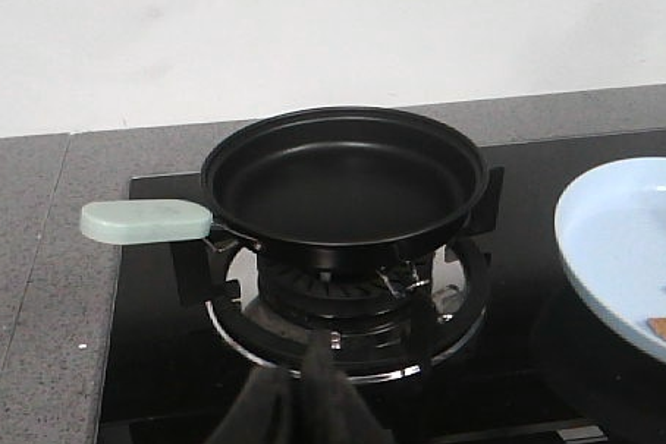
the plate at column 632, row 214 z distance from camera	49.2 centimeters
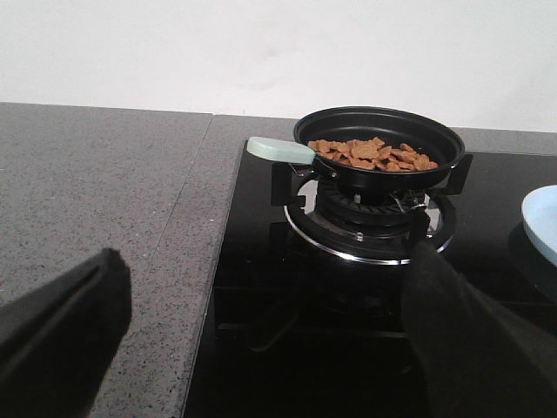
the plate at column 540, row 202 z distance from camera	47.0 centimeters
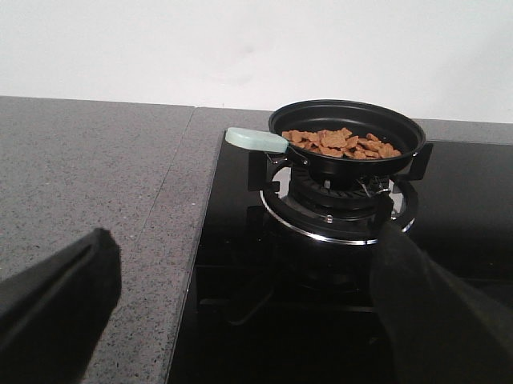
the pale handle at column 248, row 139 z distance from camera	32.8 centimeters
